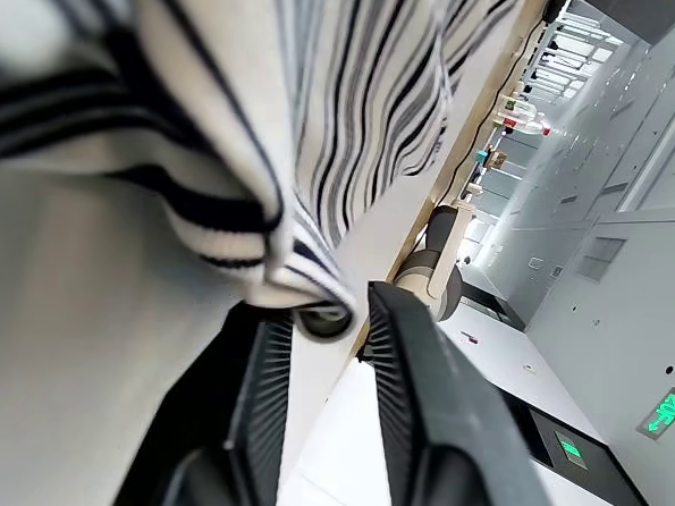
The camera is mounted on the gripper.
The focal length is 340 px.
point (119, 30) vs point (55, 487) nearer camera:
point (119, 30)
direct distance the sleeve hem at (203, 148)–point (150, 151):
9 mm
point (626, 1) minus the sleeve hem at (203, 148) depth:
553 mm
farthest of point (411, 138) and point (262, 14):
point (411, 138)
point (94, 289) distance from lens:
66 mm
point (150, 151) depth from viewpoint:
59 mm
